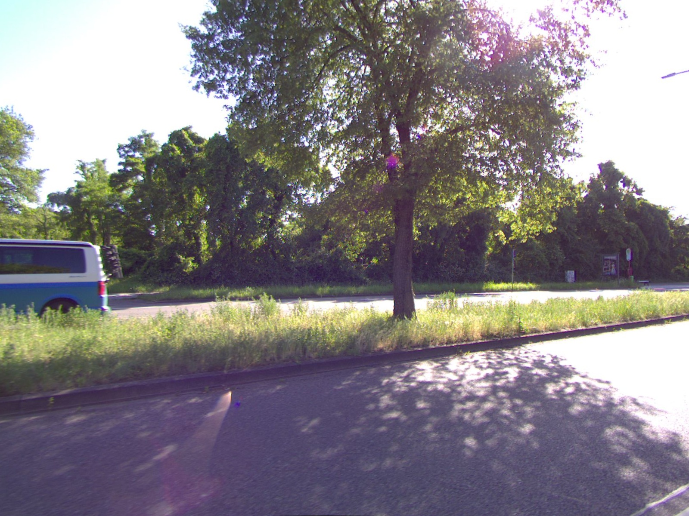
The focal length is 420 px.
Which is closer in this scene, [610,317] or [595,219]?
[610,317]

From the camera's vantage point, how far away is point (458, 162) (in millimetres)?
7750

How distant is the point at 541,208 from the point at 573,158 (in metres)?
1.39

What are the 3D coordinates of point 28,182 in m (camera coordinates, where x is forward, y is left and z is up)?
(36.93, 28.36, 6.48)

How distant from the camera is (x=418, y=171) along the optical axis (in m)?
7.44

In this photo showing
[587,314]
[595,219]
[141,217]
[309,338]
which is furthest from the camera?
[595,219]

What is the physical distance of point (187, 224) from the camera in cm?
2847

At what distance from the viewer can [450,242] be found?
132ft

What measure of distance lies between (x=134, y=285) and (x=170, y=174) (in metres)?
19.0

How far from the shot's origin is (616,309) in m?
11.3

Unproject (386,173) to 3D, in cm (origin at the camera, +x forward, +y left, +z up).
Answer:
(908, -89, 173)

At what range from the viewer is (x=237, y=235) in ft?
92.8

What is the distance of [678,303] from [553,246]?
111ft

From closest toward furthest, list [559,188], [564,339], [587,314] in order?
[564,339] → [559,188] → [587,314]

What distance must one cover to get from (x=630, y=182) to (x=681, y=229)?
12.5 metres

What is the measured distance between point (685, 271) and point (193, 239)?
2577 inches

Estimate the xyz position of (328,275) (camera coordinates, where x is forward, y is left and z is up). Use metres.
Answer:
(31.83, 1.21, -1.29)

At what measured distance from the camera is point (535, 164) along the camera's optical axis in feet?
30.8

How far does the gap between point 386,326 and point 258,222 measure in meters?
23.3

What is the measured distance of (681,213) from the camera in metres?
60.3

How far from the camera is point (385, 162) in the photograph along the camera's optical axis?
333 inches

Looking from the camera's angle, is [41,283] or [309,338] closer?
[309,338]

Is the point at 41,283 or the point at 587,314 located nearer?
the point at 41,283
